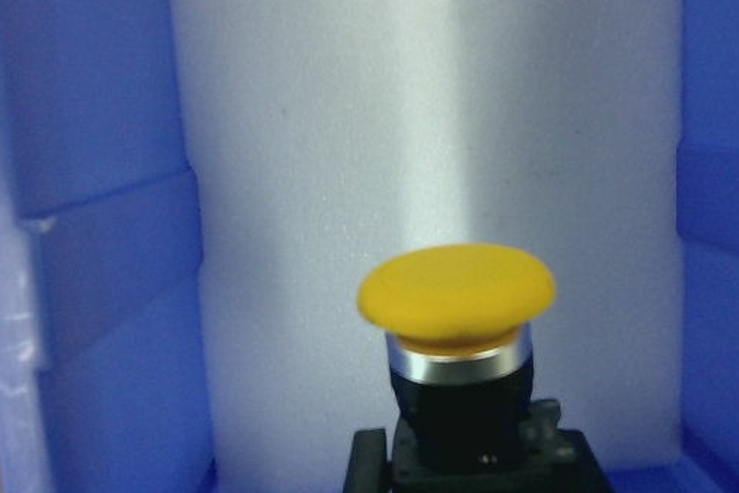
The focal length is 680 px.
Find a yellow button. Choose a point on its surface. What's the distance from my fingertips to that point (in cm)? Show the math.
Where the fingertips would meet: at (468, 471), depth: about 16.0 cm
Yellow button: at (452, 296), depth: about 13.6 cm
Forward = object depth - fingertip depth = 13.6 - 16.0 = -2.4 cm
Right of the fingertips: about -0.5 cm
Down from the fingertips: about -4.4 cm
Straight-line distance = sqrt(forward^2 + right^2 + down^2) = sqrt((-2.4)^2 + (-0.5)^2 + (-4.4)^2) = 5.0 cm
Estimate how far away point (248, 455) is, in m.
0.247
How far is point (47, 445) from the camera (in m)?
0.134
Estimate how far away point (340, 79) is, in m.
0.231
